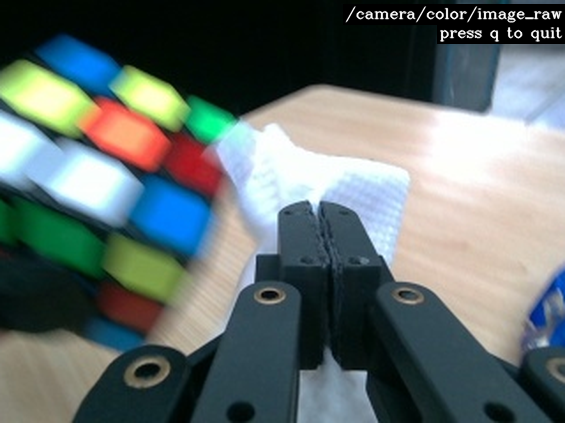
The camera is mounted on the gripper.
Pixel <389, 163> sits 41.4cm from the camera.
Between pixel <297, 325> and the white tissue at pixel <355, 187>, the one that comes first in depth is pixel <297, 325>.
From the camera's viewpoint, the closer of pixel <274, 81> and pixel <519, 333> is pixel <519, 333>.
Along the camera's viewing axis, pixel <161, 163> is 8.1cm out.
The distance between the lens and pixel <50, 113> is 7.4cm.
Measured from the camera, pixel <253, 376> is 6.2cm away.
